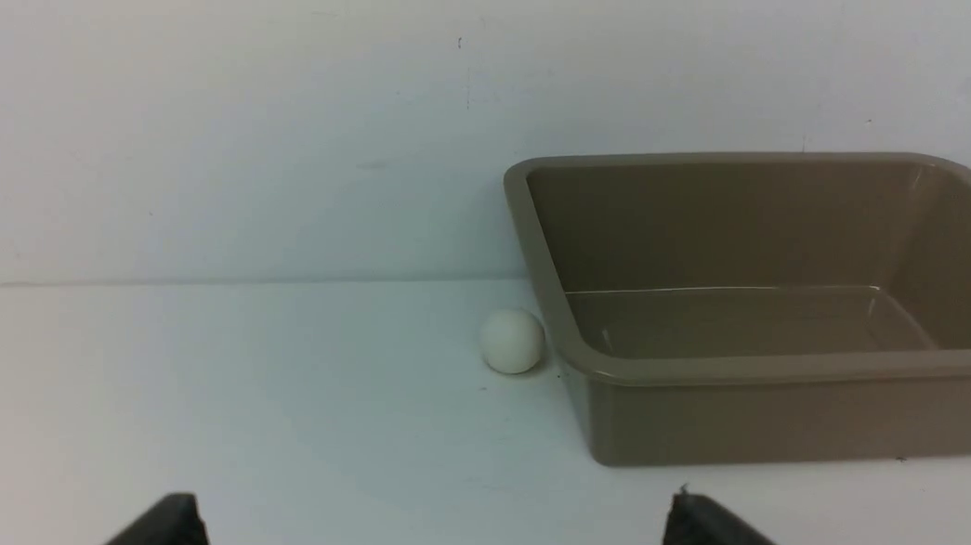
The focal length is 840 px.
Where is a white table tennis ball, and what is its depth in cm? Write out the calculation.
Position in the image: (512, 330)
Edge pixels: (512, 309), (512, 373)
Size in pixels = 373 - 309 = 64 px
Real size ~ 4.0 cm
Depth = focal length * real size / size in pixels = 840 * 4.0 / 64 = 52.5 cm
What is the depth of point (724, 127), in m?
0.552
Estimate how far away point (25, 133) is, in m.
0.522
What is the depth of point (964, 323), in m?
0.531
